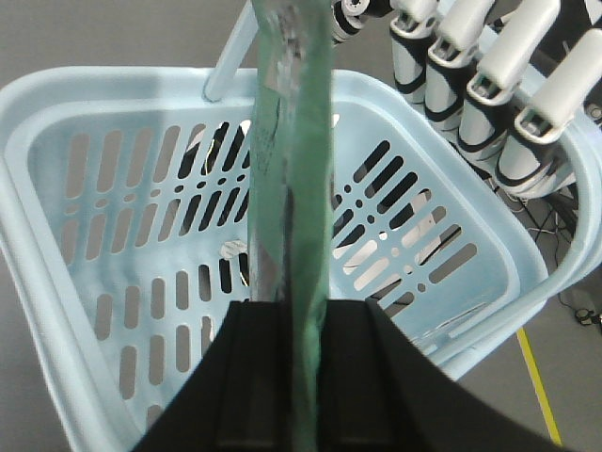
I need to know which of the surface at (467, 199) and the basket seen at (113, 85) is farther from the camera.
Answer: The surface at (467, 199)
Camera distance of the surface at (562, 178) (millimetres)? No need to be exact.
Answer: 229 millimetres
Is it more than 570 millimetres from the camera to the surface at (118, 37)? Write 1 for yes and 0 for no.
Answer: 1
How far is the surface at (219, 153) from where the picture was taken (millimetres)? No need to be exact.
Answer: 313 millimetres
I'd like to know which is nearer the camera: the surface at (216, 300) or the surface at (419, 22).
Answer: The surface at (419, 22)
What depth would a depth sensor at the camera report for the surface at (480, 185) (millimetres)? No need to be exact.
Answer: 329 millimetres
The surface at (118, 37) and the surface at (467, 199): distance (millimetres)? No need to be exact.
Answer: 965 millimetres
